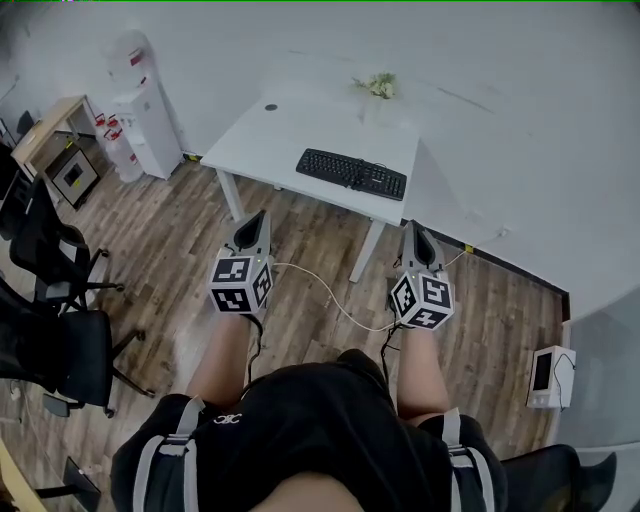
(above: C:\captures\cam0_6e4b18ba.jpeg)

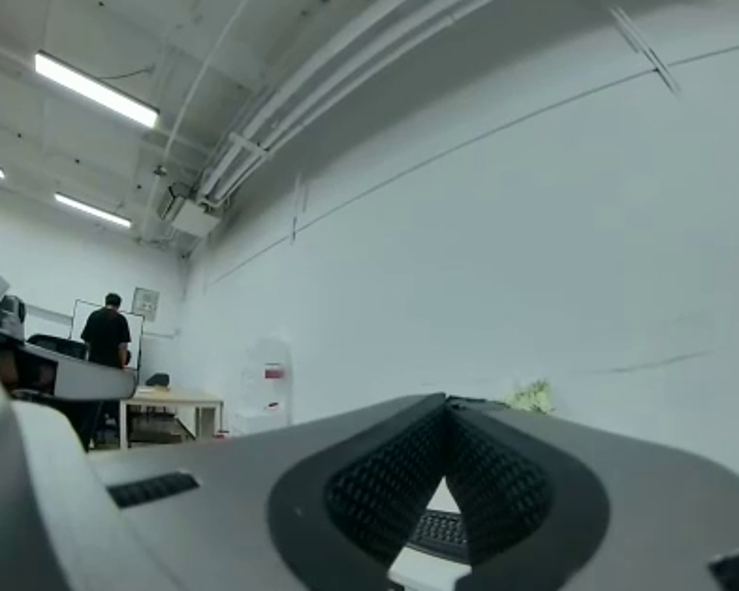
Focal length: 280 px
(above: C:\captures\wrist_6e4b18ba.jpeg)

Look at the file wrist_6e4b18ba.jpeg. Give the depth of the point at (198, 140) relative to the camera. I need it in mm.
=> 3368 millimetres.
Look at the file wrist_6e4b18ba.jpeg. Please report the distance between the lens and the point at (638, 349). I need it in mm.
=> 615 millimetres.
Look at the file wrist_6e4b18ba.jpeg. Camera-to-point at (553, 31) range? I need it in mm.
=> 901 millimetres.
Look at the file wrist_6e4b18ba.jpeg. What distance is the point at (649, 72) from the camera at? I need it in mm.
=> 564 millimetres.
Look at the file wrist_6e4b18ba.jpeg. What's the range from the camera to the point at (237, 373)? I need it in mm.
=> 2709 millimetres.
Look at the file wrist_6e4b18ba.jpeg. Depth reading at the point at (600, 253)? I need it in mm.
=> 729 millimetres.
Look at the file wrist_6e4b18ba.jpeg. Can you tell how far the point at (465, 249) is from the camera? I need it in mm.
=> 1134 millimetres.
